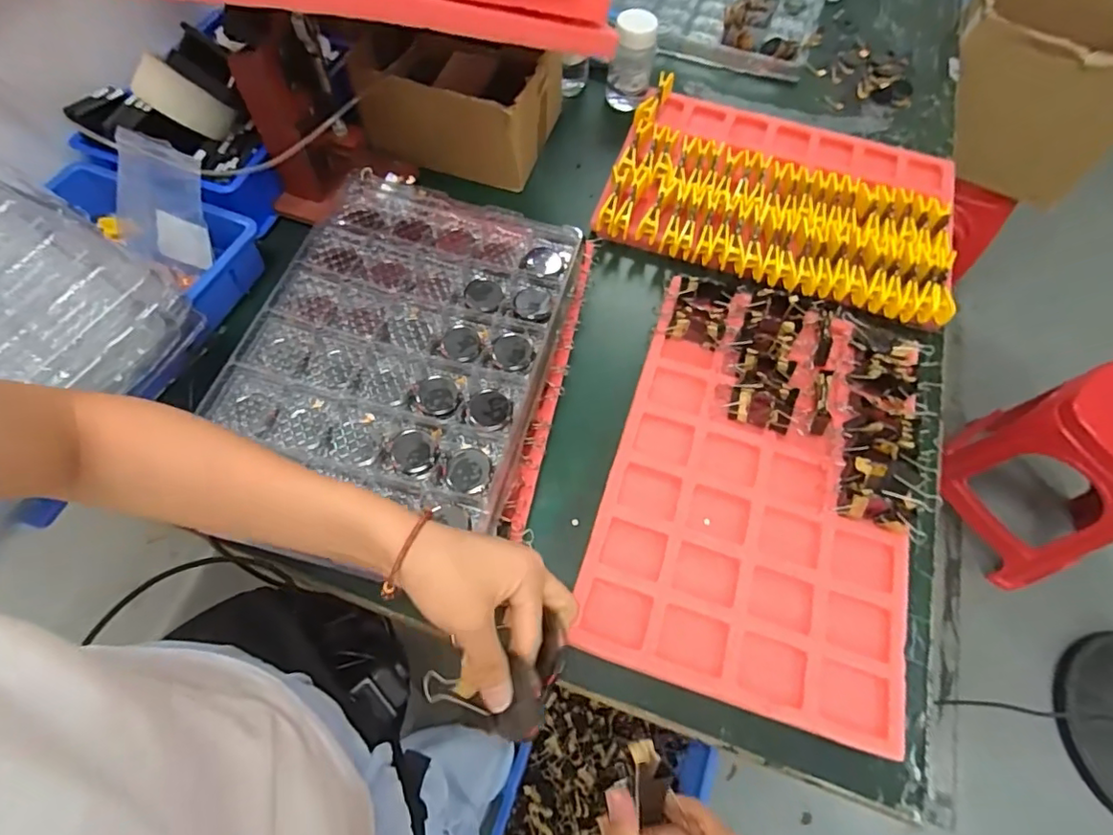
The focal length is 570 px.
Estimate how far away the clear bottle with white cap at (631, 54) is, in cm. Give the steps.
Opposite edges: (640, 8), (622, 112)
Real span ≈ 17.3 cm
Apparent span = sqrt((640 - 622)^2 + (112 - 8)^2) = 106 px
Depth = focal length * real span / apparent span = 570 * 17.3 / 106 = 93.0 cm
